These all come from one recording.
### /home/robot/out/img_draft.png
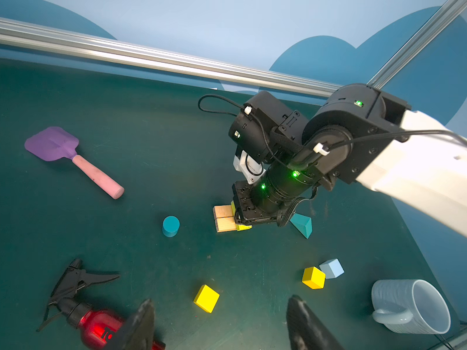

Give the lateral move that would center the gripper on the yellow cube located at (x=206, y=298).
20 mm to the left.
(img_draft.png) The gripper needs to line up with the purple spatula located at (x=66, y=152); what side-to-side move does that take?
281 mm to the left.
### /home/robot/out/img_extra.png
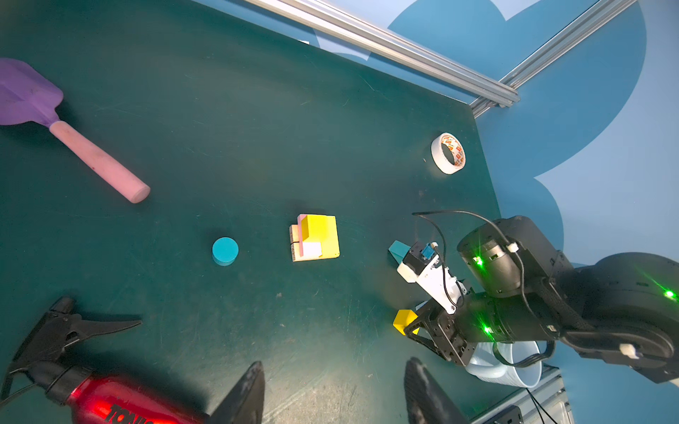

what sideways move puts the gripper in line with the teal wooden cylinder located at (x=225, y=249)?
134 mm to the left.
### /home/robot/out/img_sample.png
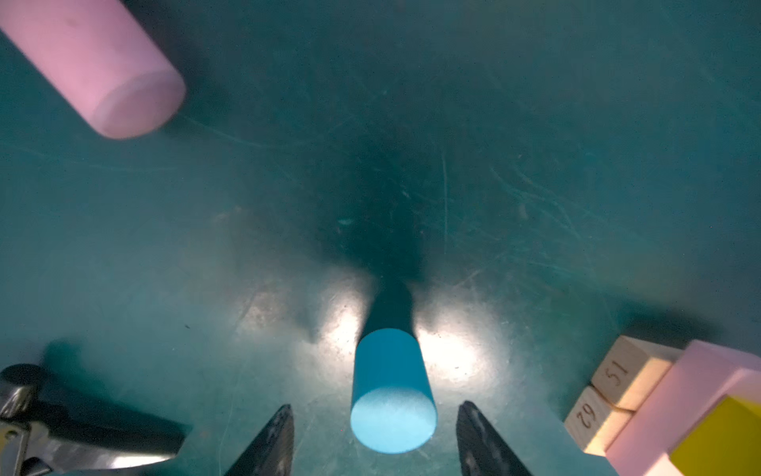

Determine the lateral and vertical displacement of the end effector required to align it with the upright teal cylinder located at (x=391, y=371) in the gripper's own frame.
7 mm to the right, then 15 mm up.
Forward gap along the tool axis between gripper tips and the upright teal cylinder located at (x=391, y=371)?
6 mm.
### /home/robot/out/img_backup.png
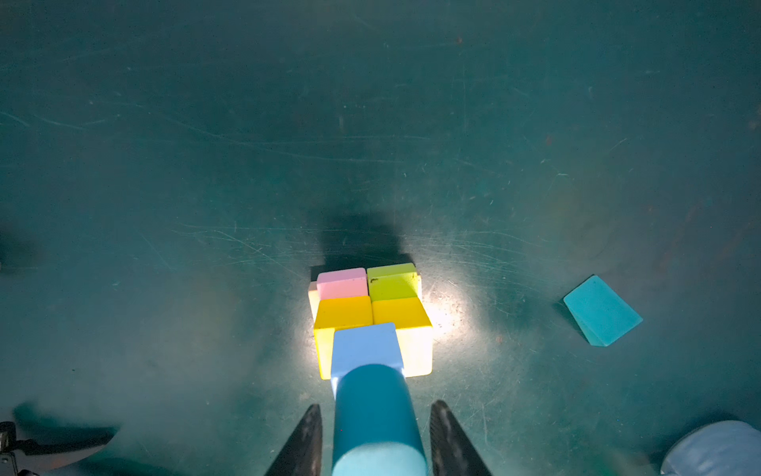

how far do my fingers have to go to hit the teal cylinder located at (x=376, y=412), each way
1 mm to the right, then 8 mm up, then 3 mm back.
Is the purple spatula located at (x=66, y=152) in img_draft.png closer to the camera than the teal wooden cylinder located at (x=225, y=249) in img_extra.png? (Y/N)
N.
